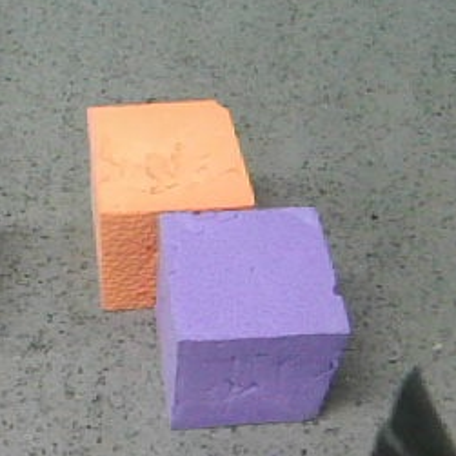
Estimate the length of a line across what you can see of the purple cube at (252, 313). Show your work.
Actual size ≈ 7.9 cm
Edge pixels: (245, 211), (260, 422)
Size in pixels = √((260 − 245)² + (422 − 211)²) = 212 px
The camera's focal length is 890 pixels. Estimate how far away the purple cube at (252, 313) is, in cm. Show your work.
Depth = focal length × actual size / size in pixels = 890 × 7.9 / 212 = 33.2 cm
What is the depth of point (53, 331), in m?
0.371
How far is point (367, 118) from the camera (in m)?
0.462
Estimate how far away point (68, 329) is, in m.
0.371
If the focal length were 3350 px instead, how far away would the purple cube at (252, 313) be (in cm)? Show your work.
Depth = focal length × actual size / size in pixels = 3350 × 7.9 / 212 = 124.8 cm
